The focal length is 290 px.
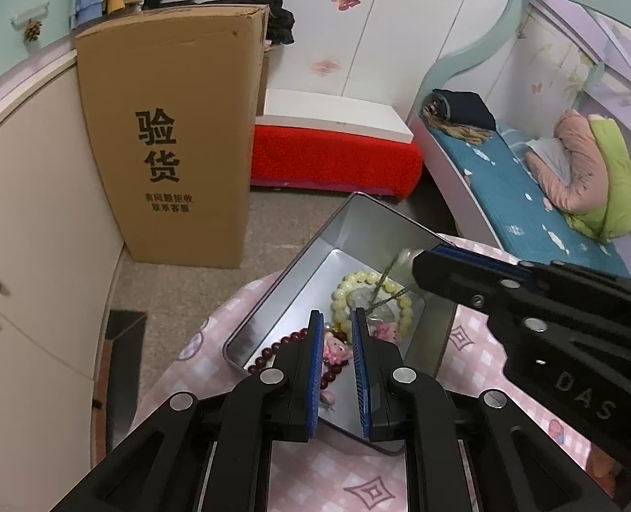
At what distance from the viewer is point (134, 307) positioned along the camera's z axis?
0.861 meters

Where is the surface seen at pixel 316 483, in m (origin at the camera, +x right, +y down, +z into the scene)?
(-0.002, 0.139, 0.138)

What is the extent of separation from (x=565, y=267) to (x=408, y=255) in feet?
0.397

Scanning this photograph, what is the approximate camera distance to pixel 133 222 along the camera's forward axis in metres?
0.806

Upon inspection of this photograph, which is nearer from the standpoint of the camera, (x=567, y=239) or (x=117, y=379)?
(x=117, y=379)

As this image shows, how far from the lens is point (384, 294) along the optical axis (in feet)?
0.746

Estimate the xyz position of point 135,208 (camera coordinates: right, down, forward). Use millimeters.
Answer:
(-558, -142, 767)

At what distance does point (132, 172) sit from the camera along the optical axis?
2.167 ft

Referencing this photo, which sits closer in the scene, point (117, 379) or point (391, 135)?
point (117, 379)

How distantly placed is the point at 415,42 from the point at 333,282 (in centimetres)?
135.3

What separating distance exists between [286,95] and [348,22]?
0.440 m

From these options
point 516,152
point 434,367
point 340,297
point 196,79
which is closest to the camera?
point 434,367

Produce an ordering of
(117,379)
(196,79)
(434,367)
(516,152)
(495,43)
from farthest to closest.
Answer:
(516,152) > (495,43) > (117,379) > (196,79) > (434,367)

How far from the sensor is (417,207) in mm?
1425

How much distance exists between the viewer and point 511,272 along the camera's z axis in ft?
0.332

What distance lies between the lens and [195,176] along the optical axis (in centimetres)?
70.9

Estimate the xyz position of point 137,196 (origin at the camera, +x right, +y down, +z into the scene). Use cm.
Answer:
(-52.7, -17.1, 72.9)

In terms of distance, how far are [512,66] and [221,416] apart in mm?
1816

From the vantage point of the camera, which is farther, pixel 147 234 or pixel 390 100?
pixel 390 100

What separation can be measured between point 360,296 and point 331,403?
0.273 feet

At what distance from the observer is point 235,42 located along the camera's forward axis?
1.447 ft

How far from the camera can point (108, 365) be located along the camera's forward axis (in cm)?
71.7

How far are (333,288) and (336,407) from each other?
92 mm
